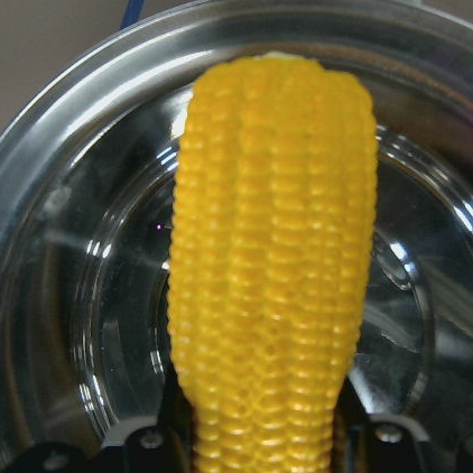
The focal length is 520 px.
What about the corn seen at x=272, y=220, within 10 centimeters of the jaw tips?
Yep.
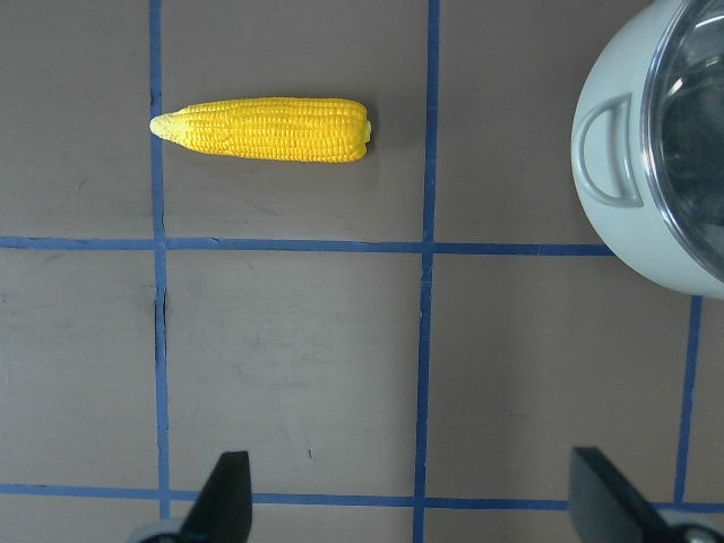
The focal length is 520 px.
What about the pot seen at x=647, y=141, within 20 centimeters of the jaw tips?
Nope.
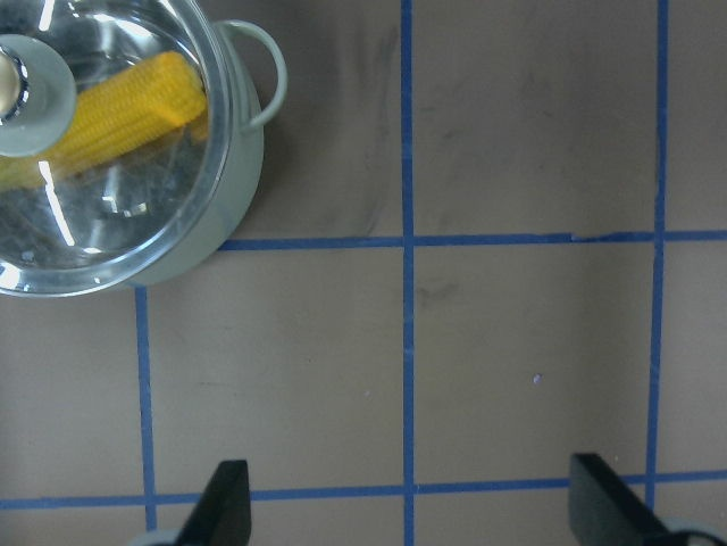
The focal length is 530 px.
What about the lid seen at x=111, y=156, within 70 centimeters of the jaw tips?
Yep.
